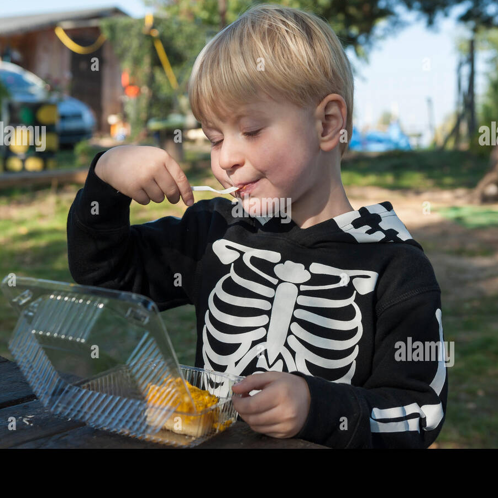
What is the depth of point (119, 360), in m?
0.984
